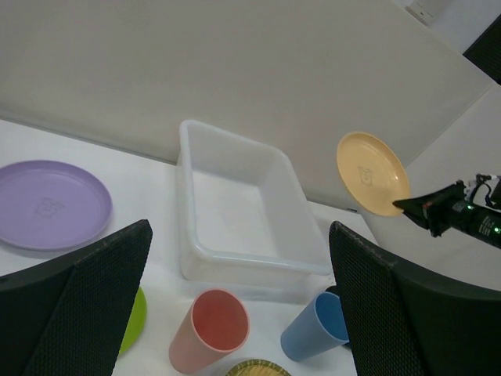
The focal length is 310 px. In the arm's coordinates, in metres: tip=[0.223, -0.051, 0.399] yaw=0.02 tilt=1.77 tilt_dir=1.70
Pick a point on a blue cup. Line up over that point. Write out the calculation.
Blue cup: at (317, 330)
Where the gripper would land: below the picture
Error right in the picture: about 0.280 m
Error up in the picture: about 0.146 m
Picture right, in the arm's axes = (cos(yaw), sin(yaw)) = (cos(0.02), sin(0.02)) = (1.000, 0.020)
Picture up, in the arm's axes = (-sin(yaw), cos(yaw)) = (-0.020, 1.000)
Move = error right * picture right + error up * picture up = 0.280 * (1.000, 0.020) + 0.146 * (-0.020, 1.000) = (0.277, 0.152) m
Target = tip + move = (0.223, -0.051) + (0.277, 0.152) = (0.500, 0.101) m
Distance to move = sqrt(0.277^2 + 0.152^2) = 0.316 m
Lined up already (within 0.02 m)? 0.316 >= 0.02, so no
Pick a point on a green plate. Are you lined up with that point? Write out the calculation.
Green plate: at (138, 315)
Where the gripper would land: below the picture
Error right in the picture: about 0.014 m
Error up in the picture: about 0.151 m
Picture right, in the arm's axes = (cos(yaw), sin(yaw)) = (cos(0.02), sin(0.02)) = (1.000, 0.020)
Picture up, in the arm's axes = (-sin(yaw), cos(yaw)) = (-0.020, 1.000)
Move = error right * picture right + error up * picture up = 0.014 * (1.000, 0.020) + 0.151 * (-0.020, 1.000) = (0.011, 0.151) m
Target = tip + move = (0.223, -0.051) + (0.011, 0.151) = (0.234, 0.100) m
Distance to move = sqrt(0.011^2 + 0.151^2) = 0.151 m
Lined up (within 0.02 m)? 0.151 >= 0.02, so no
